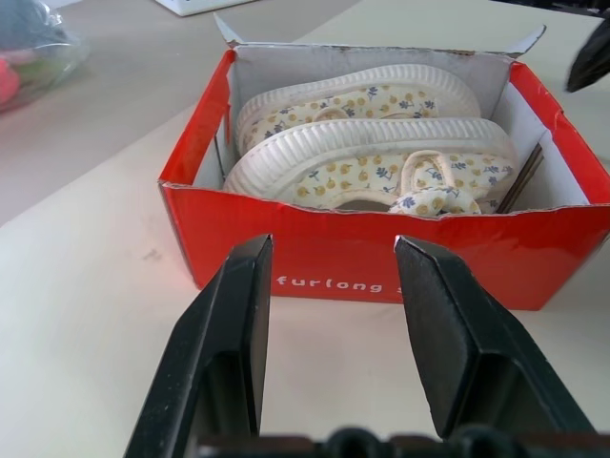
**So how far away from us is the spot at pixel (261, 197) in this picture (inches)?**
7 in

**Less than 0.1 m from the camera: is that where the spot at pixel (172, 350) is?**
yes

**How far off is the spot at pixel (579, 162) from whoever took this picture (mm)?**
172 mm

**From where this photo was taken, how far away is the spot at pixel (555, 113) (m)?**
0.19 m

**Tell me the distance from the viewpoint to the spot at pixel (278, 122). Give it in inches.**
9 in

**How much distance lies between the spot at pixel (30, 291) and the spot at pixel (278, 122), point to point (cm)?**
16 cm

